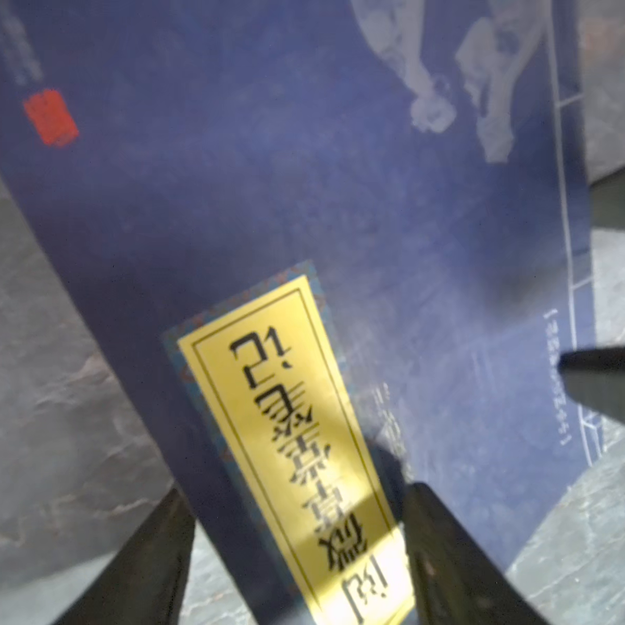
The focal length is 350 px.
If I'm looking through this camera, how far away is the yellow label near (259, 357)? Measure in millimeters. 77
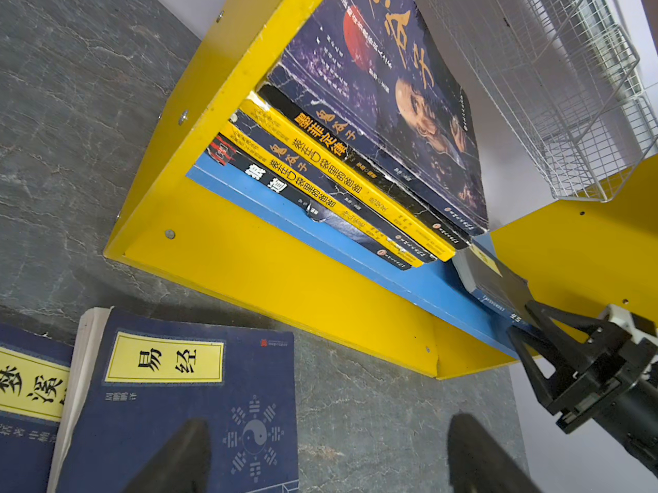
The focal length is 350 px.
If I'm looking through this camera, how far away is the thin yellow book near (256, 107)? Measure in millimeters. 193
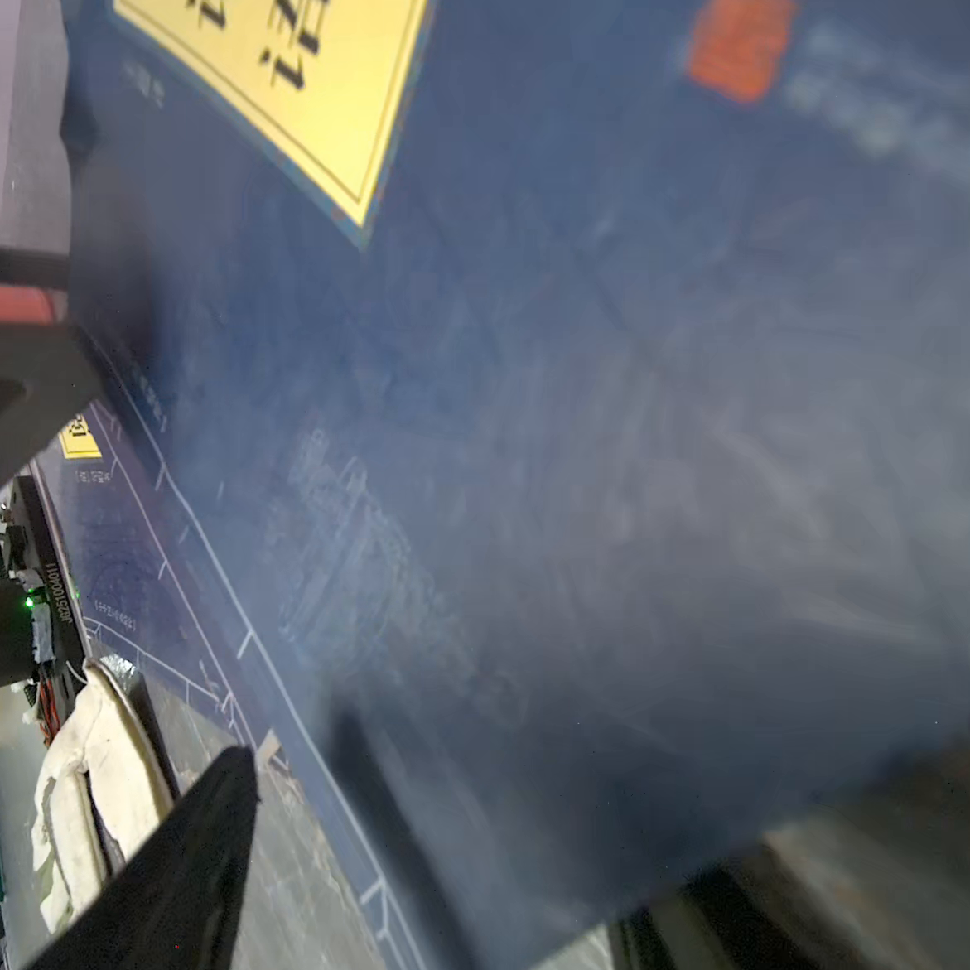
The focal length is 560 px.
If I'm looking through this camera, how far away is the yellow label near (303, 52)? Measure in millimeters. 94
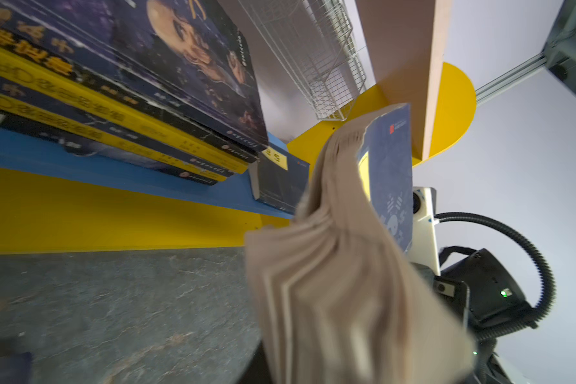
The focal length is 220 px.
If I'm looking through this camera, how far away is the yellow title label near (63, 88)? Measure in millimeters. 116
